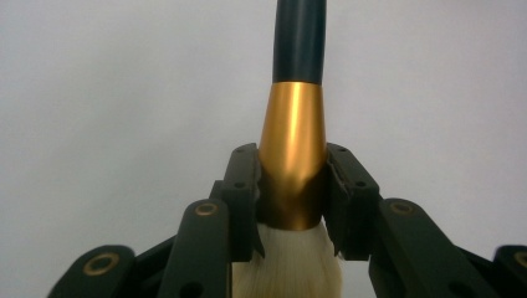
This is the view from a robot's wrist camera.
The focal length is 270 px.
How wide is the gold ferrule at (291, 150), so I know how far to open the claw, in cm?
About 1.9 centimetres.

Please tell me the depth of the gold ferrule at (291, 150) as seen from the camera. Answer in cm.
About 7.3 centimetres.

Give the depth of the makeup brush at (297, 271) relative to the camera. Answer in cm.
About 7.4 centimetres.

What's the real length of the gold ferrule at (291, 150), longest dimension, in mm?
About 41 millimetres.

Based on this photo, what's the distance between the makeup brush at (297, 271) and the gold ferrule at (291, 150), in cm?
About 3.3 centimetres.

